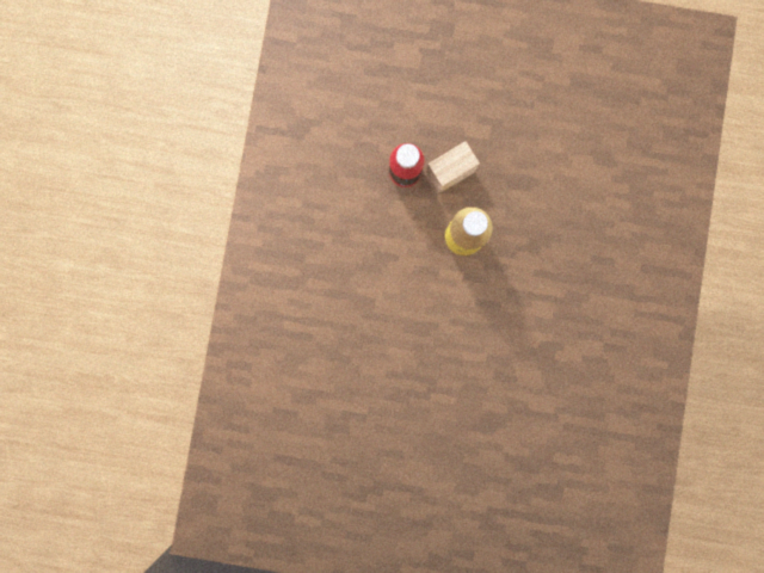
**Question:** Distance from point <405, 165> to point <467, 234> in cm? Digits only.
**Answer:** 13.1

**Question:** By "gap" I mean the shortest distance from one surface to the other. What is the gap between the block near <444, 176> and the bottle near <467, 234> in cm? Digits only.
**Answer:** 4.8

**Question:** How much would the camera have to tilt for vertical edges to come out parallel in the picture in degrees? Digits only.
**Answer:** 86

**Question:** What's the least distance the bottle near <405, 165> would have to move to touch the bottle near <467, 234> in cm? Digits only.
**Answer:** 8.1

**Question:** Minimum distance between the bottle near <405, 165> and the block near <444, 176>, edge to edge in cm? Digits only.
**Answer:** 0.7

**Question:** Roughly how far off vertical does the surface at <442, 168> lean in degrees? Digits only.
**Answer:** 89

